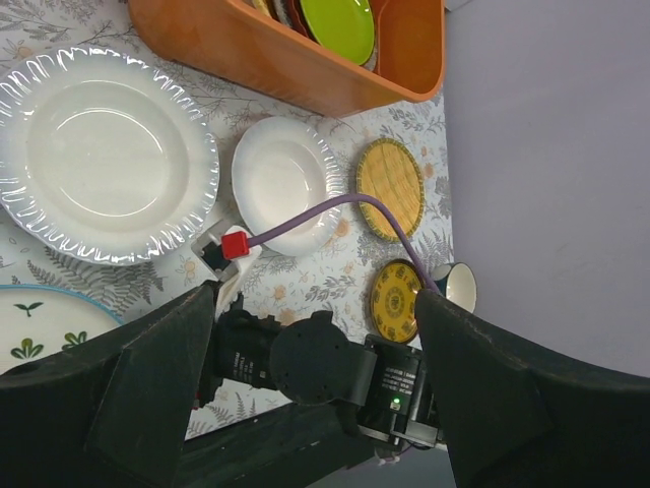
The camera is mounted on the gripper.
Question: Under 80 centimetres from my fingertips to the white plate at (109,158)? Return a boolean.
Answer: true

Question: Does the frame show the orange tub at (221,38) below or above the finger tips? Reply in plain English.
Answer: The orange tub at (221,38) appears above the finger tips in the frame.

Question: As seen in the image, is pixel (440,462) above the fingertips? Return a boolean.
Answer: False.

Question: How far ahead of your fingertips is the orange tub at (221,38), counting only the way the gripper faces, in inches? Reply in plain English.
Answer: Looking down the gripper's axis, the fingertips are behind the orange tub at (221,38) by 12.5 inches.

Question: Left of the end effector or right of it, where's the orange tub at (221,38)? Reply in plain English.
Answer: To line up with the orange tub at (221,38), the gripper must shift left.

